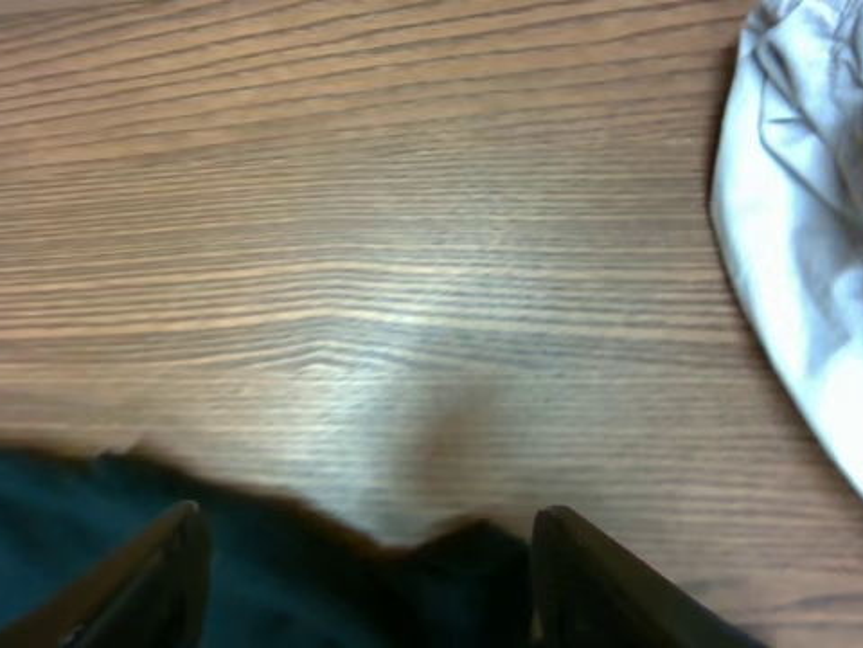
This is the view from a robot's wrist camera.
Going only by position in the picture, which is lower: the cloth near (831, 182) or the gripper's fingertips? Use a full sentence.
In the picture, the gripper's fingertips appear lower than the cloth near (831, 182).
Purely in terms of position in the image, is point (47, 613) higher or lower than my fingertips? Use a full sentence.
Point (47, 613) is lower in the image.
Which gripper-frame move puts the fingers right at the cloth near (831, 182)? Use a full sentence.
Along the gripper's own axes, the cloth near (831, 182) is offset from the fingertips by 6.2 in to the right, 1.3 in up and 5.1 in forward.
